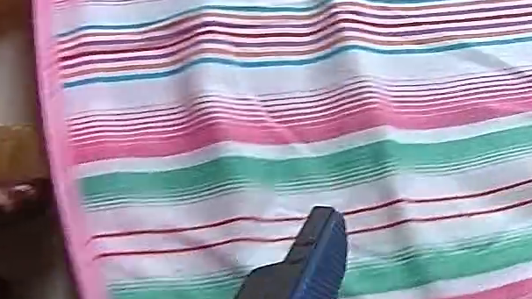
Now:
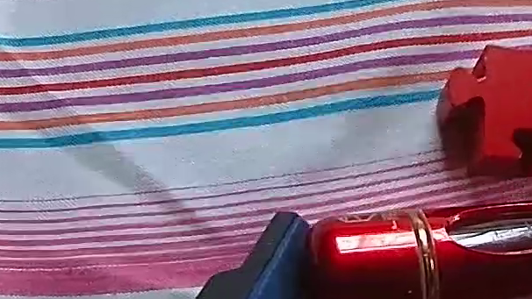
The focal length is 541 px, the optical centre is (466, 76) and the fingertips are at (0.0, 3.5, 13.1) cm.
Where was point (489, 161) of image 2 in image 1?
out of view
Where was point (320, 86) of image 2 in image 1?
out of view
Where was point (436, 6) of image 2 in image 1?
out of view
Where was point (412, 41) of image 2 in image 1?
out of view
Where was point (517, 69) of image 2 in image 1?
out of view
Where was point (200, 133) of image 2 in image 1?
[523, 42]
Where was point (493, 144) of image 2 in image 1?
out of view
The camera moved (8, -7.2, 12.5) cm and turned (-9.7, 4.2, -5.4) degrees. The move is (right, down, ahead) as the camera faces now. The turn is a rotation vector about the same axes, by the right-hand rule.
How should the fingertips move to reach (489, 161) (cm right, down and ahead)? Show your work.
In image 1: out of view, so can't triangulate
Depth ≈ 13.2 cm
Right of the camera = (x - centre x) · depth / focal length = (489 - 466) · 13.2 / 541 = 0.6 cm
Down from the camera = (y - centre y) · depth / focal length = (161 - 76) · 13.2 / 541 = 2.1 cm
From the fingertips = (right, down, depth) - fingertips = (0.6, 2.1, 13.2) - (0.0, 3.5, 13.1) = (0.6, -1.4, 0.1) cm
Between the fingers? maybe
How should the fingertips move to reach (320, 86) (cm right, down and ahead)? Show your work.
In image 1: out of view, so can't triangulate
Depth ≈ 13.9 cm
Right of the camera ≈ -3.9 cm
Down from the camera ≈ 0.3 cm
From the fingertips = (right, down, depth) - fingertips = (-3.9, 0.3, 13.9) - (0.0, 3.5, 13.1) = (-3.9, -3.2, 0.8) cm
Between the fingers? no
